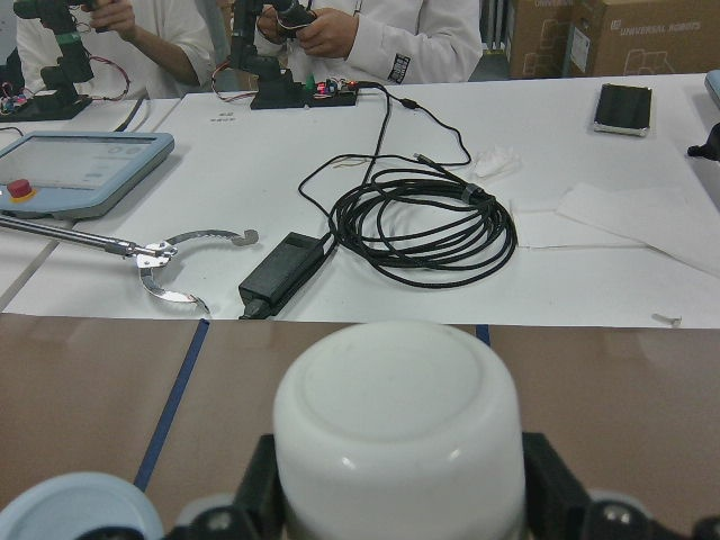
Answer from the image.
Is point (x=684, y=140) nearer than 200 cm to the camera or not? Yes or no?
yes
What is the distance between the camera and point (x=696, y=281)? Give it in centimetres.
Roughly 54.8 cm from the viewpoint.
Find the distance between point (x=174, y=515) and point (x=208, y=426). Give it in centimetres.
I get 6.4 cm.
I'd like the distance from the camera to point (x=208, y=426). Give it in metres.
I'd estimate 0.380 m.
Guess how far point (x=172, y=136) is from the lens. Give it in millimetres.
I'd say 837 mm.
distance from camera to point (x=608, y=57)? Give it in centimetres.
It's 220.8 cm away.
